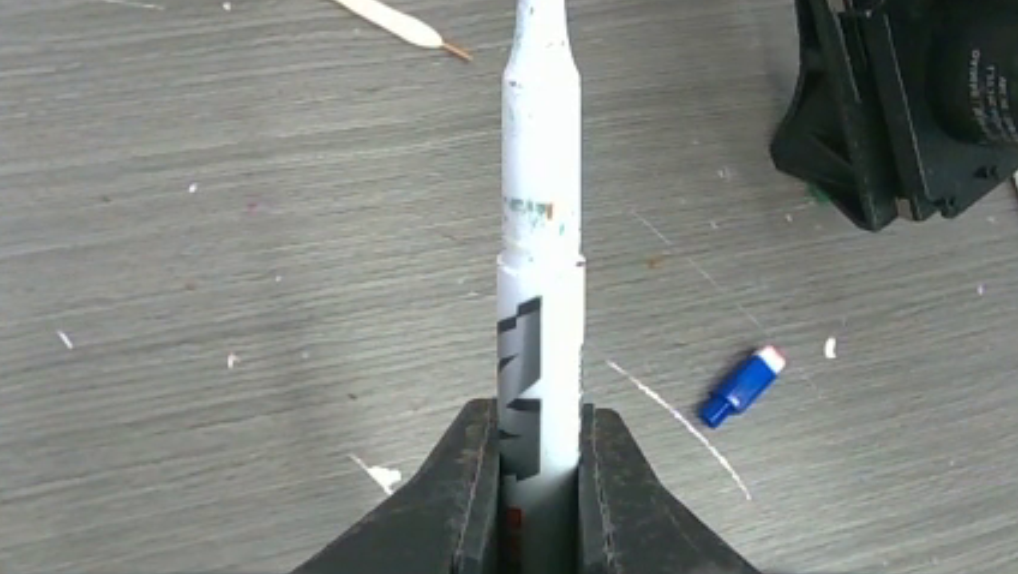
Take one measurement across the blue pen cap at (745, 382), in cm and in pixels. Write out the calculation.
Real size ~ 4.0 cm
Edge pixels: (706, 423), (777, 351)
Size in pixels = sqrt((777 - 706)**2 + (423 - 351)**2) = 101 px
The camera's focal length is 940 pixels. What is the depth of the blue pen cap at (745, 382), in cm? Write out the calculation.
Distance from the camera = focal length * real size / size in pixels = 940 * 4.0 / 101 = 37.2 cm
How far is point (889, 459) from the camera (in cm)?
39.1
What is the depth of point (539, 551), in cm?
11.2
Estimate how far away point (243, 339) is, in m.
0.341
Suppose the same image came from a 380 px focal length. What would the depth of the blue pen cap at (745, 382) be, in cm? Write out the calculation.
Distance from the camera = focal length * real size / size in pixels = 380 * 4.0 / 101 = 15.0 cm
